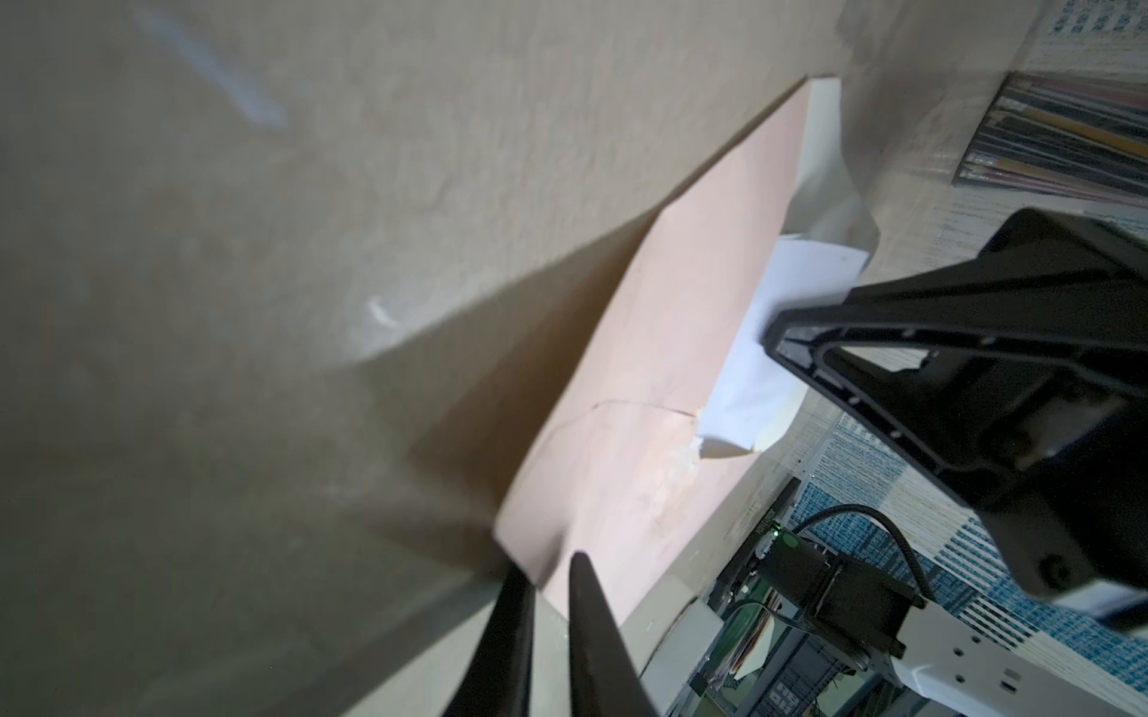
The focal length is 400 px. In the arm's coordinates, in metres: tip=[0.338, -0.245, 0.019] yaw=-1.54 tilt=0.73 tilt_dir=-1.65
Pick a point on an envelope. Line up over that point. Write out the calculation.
Envelope: at (619, 486)
Going straight down, the gripper lands at: (547, 578)
Offset right in the picture ≈ 0.026 m
Offset up in the picture ≈ 0.008 m
Picture right, in the arm's axes = (cos(yaw), sin(yaw)) = (cos(-1.54), sin(-1.54)) = (0.031, -1.000)
Picture up, in the arm's axes = (-sin(yaw), cos(yaw)) = (1.000, 0.031)
Move = offset right × picture right + offset up × picture up = 0.026 × (0.031, -1.000) + 0.008 × (1.000, 0.031) = (0.009, -0.026) m
Target = tip + move = (0.338, -0.245) + (0.009, -0.026) = (0.347, -0.271) m
Distance to move = √(0.009² + (-0.026)²) = 0.028 m
Lined up before moving (within 0.02 m)? 0.028 ≥ 0.02, so no
